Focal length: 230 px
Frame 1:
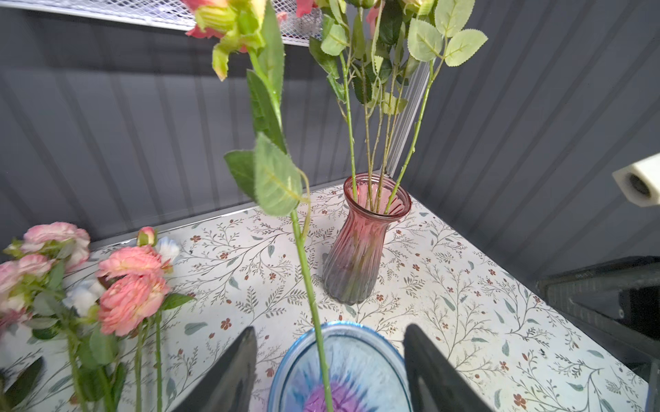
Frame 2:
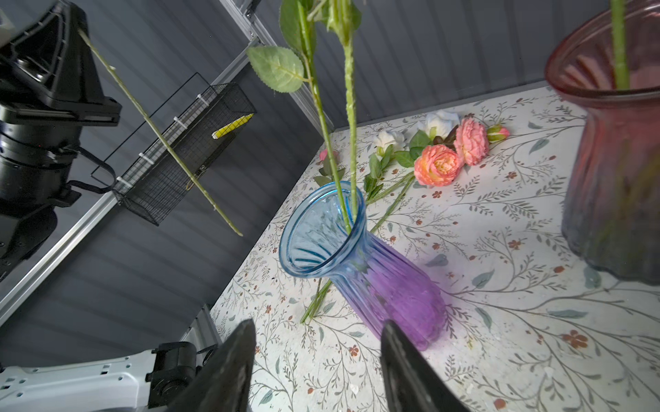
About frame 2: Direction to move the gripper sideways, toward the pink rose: right.
